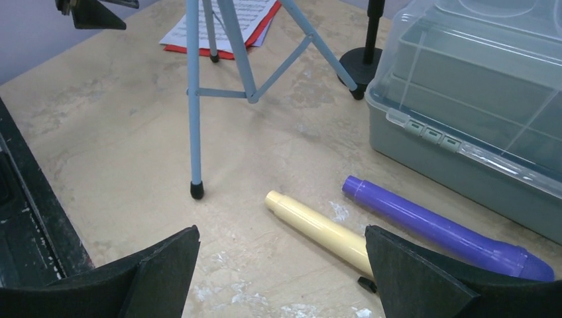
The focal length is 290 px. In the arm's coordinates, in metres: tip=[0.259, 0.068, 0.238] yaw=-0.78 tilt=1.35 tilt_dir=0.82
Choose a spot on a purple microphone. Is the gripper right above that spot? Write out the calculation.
Purple microphone: at (502, 258)
Spot straight below the gripper: (305, 306)
Offset right in the picture: about 0.209 m
Offset up in the picture: about 0.032 m
Picture right, in the arm's axes = (cos(yaw), sin(yaw)) = (cos(-0.78), sin(-0.78)) = (0.711, -0.703)
Picture up, in the arm's axes = (-sin(yaw), cos(yaw)) = (0.703, 0.711)
Move = offset right * picture right + offset up * picture up = 0.209 * (0.711, -0.703) + 0.032 * (0.703, 0.711) = (0.171, -0.124) m
Target = tip + move = (0.259, 0.068) + (0.171, -0.124) = (0.430, -0.056) m
Distance to move = sqrt(0.171^2 + (-0.124)^2) = 0.211 m
Lined up (within 0.02 m)? 0.211 >= 0.02, so no
